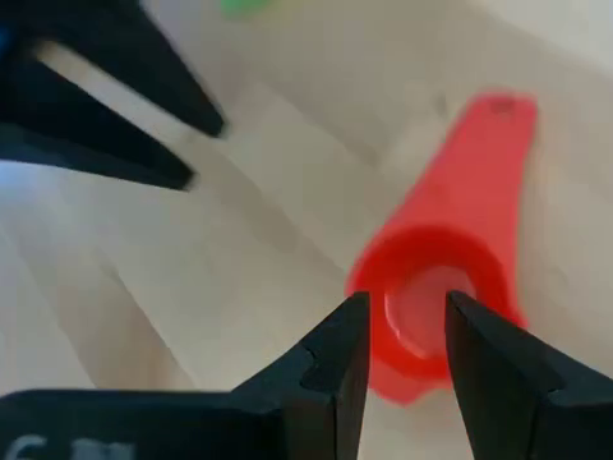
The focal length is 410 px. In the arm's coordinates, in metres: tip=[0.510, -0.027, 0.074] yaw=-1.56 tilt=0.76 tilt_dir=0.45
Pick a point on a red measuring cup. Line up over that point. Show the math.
Red measuring cup: at (438, 249)
Spot straight below the gripper: (455, 330)
Gap right in the image ≈ -0.004 m
Gap up in the image ≈ 0.032 m
Image right, in the arm's axes = (cos(yaw), sin(yaw)) = (cos(-1.56), sin(-1.56)) = (0.011, -1.000)
Image up, in the arm's axes = (-sin(yaw), cos(yaw)) = (1.000, 0.011)
Move = gap right × image right + gap up × image up = -0.004 × (0.011, -1.000) + 0.032 × (1.000, 0.011) = (0.032, 0.004) m
Goal = tip + move = (0.510, -0.027) + (0.032, 0.004) = (0.542, -0.023) m
Length of the move = √(0.032² + 0.004²) = 0.032 m
Lined up before the move (within 0.02 m)? 0.032 ≥ 0.02, so no
